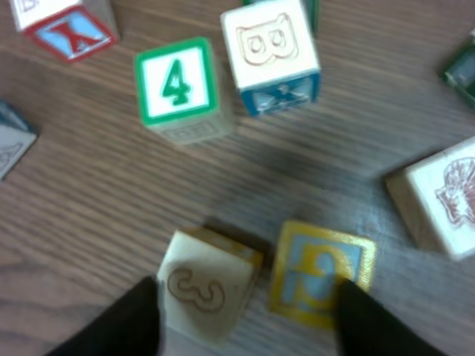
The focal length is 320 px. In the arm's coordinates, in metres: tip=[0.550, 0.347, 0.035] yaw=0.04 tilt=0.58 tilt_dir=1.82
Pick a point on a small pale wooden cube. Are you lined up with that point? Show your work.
Small pale wooden cube: at (211, 266)
Going straight down, the gripper lands at: (259, 285)
Gap right in the picture: about -0.015 m
Gap up in the picture: about 0.006 m
Picture right, in the arm's axes = (cos(yaw), sin(yaw)) = (cos(0.04), sin(0.04)) = (0.999, 0.040)
Picture up, in the arm's axes = (-sin(yaw), cos(yaw)) = (-0.040, 0.999)
Move = gap right * picture right + gap up * picture up = -0.015 * (0.999, 0.040) + 0.006 * (-0.040, 0.999) = (-0.015, 0.005) m
New position = tip + move = (0.550, 0.347) + (-0.015, 0.005) = (0.535, 0.352) m
Distance to move = sqrt((-0.015)^2 + 0.005^2) = 0.016 m
Lined up (within 0.02 m)? 0.016 < 0.02, so yes
